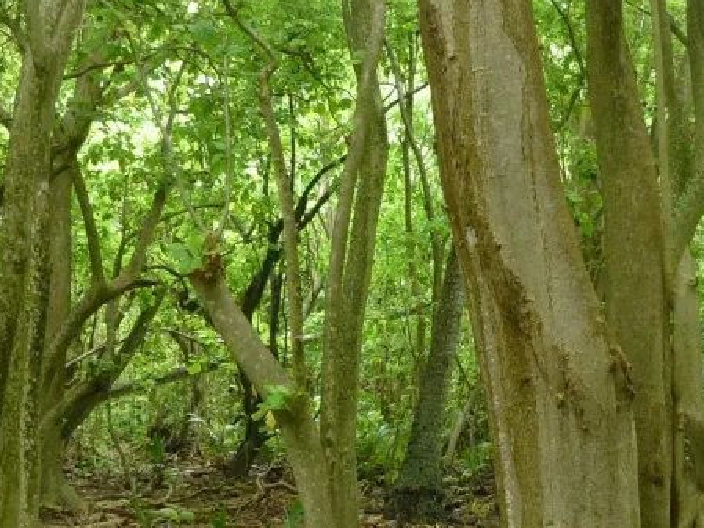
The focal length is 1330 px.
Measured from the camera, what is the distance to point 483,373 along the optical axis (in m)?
4.03

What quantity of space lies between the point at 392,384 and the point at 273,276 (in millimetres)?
2601

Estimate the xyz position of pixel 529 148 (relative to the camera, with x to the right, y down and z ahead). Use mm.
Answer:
(506, -331, 3764)

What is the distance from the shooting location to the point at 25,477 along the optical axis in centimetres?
591

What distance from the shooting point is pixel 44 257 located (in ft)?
19.5

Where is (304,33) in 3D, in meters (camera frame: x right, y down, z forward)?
(-0.26, -1.29, 7.41)

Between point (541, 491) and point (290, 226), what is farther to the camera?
point (290, 226)

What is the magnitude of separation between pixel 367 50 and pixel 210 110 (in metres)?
1.51

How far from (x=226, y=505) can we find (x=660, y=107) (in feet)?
18.8

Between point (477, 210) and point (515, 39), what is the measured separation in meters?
0.50

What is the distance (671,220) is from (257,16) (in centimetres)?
237

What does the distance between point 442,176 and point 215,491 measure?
23.2 feet

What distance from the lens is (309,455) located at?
4.78m

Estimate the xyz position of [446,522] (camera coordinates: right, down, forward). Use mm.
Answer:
(667, 1816, 9478)

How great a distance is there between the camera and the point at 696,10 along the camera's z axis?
19.8ft

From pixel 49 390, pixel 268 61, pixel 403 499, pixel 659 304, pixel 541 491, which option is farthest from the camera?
pixel 403 499

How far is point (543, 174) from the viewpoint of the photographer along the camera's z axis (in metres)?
3.78

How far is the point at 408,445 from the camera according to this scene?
9670mm

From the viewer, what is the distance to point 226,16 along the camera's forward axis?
567 centimetres

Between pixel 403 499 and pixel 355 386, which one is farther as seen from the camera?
pixel 403 499

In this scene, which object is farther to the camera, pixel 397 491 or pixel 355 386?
pixel 397 491

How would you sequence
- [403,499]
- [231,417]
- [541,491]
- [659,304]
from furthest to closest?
[231,417]
[403,499]
[659,304]
[541,491]

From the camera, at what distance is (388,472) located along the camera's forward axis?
1126cm
